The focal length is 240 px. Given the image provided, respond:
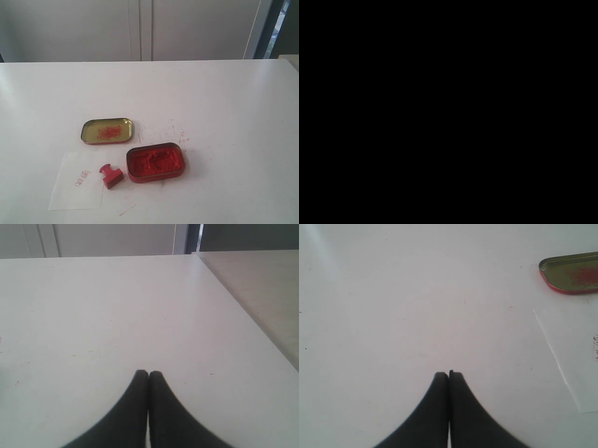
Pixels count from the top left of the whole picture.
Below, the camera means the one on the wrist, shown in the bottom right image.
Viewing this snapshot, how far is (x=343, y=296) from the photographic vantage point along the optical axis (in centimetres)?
35.8

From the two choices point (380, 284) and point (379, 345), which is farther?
point (380, 284)

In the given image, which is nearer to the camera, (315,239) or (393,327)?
(393,327)

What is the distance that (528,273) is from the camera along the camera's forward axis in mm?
376

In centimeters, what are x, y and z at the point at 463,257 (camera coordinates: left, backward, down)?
(-2.6, -41.7, -13.6)

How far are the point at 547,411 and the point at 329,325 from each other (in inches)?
10.77

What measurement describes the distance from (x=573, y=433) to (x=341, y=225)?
1.888 feet

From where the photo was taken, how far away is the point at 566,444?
209 millimetres

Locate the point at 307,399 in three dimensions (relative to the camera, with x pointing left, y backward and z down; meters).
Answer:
(0.141, -0.246, 0.063)

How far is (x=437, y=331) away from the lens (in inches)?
11.85

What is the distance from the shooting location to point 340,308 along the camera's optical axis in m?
0.339

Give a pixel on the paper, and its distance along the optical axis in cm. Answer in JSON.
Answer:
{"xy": [579, 351], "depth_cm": 27.2}

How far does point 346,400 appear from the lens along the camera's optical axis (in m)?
0.244

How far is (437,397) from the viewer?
0.091 m

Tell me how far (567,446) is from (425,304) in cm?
22.8

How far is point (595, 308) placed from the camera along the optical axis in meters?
0.315

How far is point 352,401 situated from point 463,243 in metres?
0.339

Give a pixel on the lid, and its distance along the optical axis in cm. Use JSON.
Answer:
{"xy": [574, 272], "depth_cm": 36.6}

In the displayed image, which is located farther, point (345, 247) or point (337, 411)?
point (345, 247)
